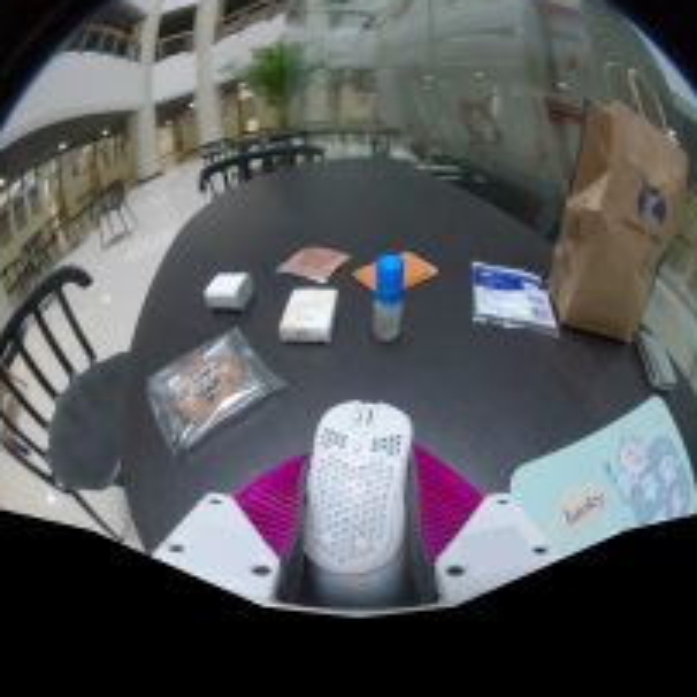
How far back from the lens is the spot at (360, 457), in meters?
About 0.133 meters from the camera.
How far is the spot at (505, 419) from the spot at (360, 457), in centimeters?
They're about 15.1 centimeters apart.
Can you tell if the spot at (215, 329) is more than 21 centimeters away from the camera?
yes
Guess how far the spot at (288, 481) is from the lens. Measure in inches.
Around 4.9 inches.
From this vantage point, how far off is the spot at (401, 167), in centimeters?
About 88.5 centimeters from the camera.
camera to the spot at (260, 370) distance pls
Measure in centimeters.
It's about 26.0 centimeters away.
